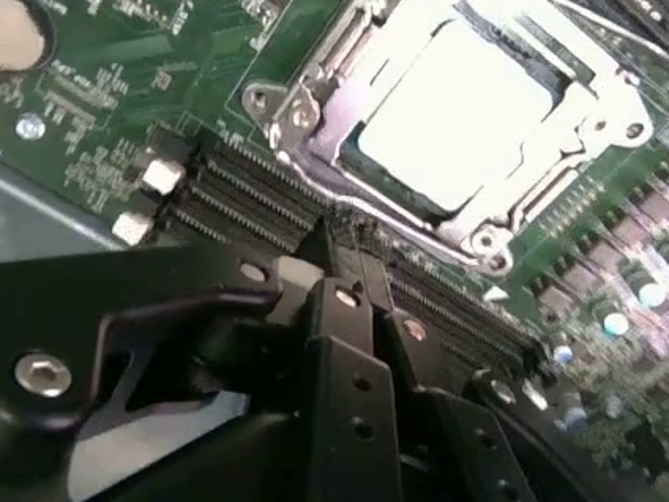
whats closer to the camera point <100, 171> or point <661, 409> point <100, 171>
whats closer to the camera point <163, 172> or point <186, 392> point <186, 392>
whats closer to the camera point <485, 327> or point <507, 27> point <507, 27>
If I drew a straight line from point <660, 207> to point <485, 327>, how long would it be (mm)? around 66 mm
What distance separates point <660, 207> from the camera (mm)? around 194 mm
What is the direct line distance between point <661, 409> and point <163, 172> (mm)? around 206 mm
